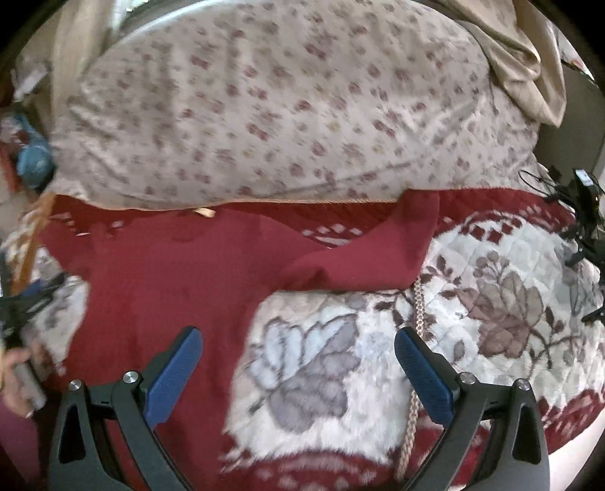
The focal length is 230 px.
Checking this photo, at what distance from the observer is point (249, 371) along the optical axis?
9.49 inches

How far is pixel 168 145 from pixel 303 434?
0.593 m

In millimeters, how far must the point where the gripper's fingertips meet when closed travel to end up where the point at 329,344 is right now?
148

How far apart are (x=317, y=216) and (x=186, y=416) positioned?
39.7 centimetres

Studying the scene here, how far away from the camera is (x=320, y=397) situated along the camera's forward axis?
0.223 metres

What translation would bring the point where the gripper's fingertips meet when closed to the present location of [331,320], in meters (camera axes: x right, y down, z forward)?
(0.040, 0.039, 0.151)

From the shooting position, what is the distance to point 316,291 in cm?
31.5

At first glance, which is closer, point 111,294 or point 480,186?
point 111,294

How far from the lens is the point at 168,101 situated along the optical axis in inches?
15.01

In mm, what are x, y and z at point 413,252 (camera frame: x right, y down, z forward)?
(187, -14, 345)

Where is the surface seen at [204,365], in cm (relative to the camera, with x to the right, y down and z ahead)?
(-11.0, 12.3, 23.7)

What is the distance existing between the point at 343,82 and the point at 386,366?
20.11 inches

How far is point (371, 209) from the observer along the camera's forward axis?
0.441 m

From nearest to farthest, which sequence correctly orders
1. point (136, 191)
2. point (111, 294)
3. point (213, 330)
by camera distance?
point (213, 330)
point (111, 294)
point (136, 191)

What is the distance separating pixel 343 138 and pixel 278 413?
0.465 metres

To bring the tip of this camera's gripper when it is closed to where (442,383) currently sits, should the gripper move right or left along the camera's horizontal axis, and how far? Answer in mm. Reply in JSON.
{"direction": "right", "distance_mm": 51}

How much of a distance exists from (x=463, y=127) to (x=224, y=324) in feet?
1.947

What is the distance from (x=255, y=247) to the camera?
36.1 cm

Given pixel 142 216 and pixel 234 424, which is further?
pixel 142 216

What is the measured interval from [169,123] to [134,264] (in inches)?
13.11

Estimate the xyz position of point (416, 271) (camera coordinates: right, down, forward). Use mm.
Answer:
(177, 16, 317)

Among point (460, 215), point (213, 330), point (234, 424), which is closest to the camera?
point (234, 424)

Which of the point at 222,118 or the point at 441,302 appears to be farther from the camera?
the point at 222,118

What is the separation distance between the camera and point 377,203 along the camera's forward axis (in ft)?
1.460

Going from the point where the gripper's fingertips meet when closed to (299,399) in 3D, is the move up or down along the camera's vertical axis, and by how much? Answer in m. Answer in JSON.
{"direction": "down", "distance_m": 0.116}

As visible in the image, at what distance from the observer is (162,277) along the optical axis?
1.052 feet

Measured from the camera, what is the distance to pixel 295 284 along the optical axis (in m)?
0.287
